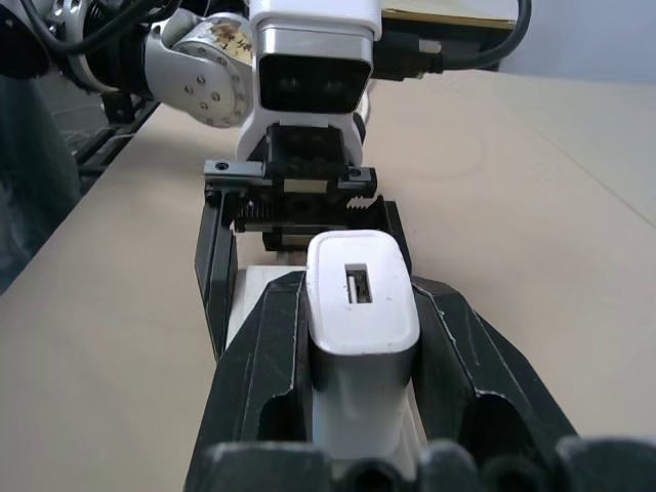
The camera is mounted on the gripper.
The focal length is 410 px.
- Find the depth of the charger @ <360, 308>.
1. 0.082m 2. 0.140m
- 1
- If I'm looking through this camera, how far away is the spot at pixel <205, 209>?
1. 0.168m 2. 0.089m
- 1
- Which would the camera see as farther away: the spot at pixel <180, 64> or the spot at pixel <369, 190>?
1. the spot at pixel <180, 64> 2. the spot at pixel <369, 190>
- 1
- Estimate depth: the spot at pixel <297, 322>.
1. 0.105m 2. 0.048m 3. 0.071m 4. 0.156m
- 3
